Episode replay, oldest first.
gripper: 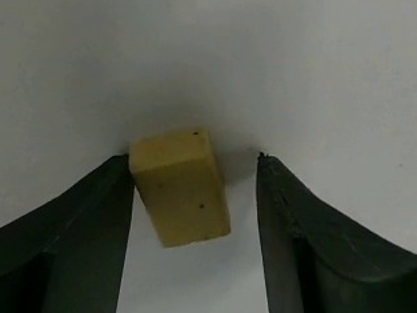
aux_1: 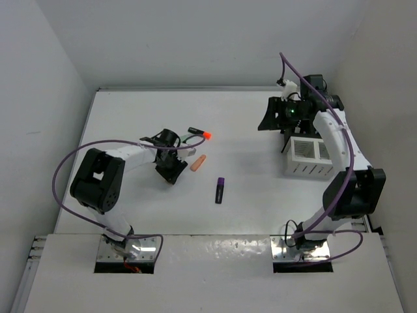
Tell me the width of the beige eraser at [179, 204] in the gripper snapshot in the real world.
The real-world width of the beige eraser at [179, 204] in the gripper snapshot is close to 2 cm.
